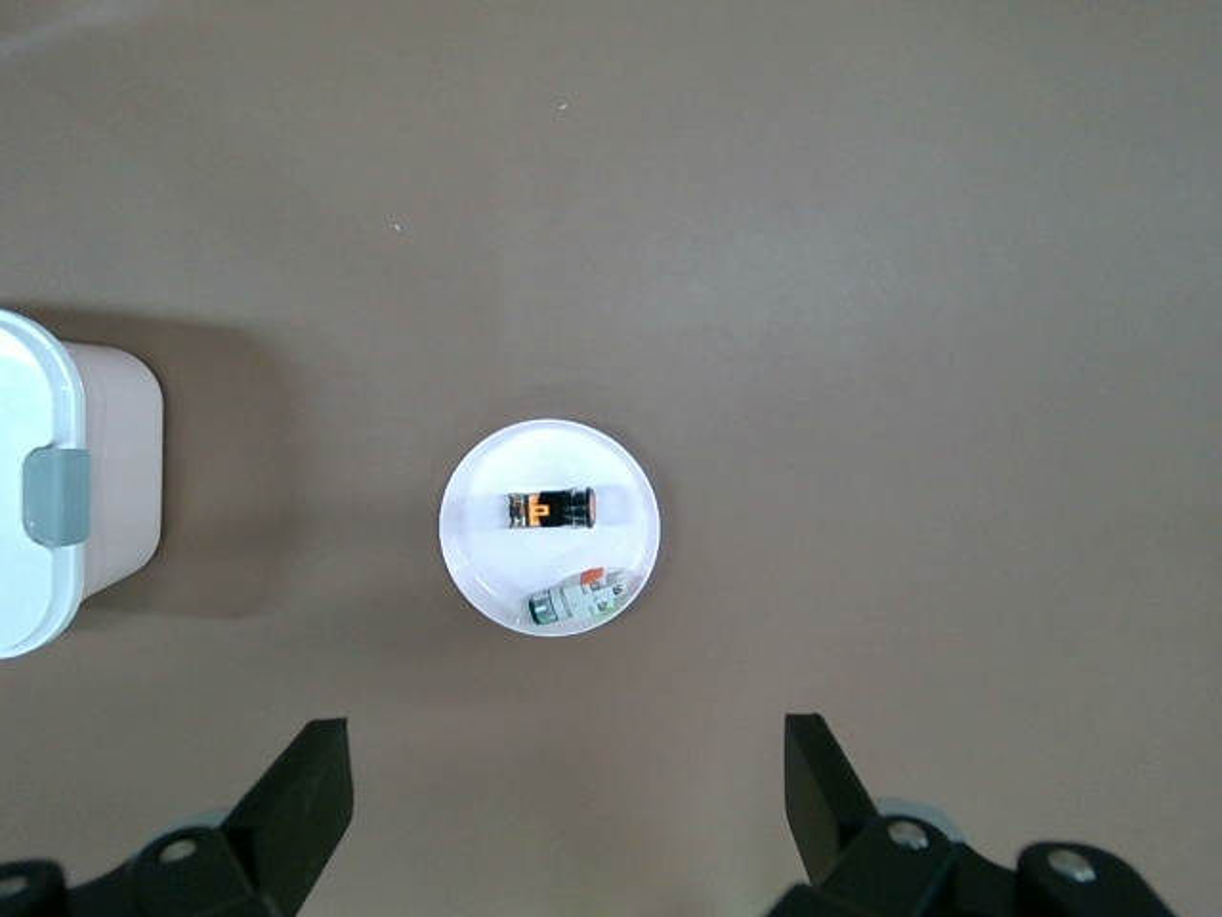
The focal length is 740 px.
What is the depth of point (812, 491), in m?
0.624
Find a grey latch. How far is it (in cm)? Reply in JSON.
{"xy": [58, 472], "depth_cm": 48.5}
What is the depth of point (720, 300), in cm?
60.8
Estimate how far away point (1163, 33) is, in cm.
57.4
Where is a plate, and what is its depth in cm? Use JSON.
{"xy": [499, 564], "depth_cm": 63.6}
